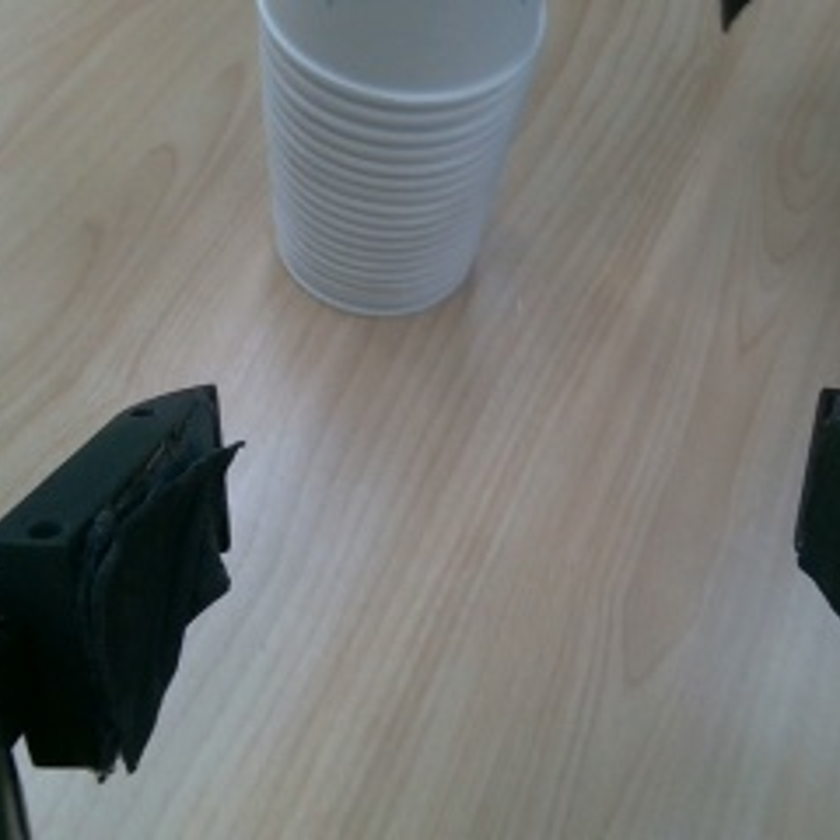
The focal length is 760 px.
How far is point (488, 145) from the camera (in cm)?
20.3
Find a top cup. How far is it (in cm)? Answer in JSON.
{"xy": [418, 54], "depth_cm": 16.7}
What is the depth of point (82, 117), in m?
0.279
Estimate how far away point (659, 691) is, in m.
0.221
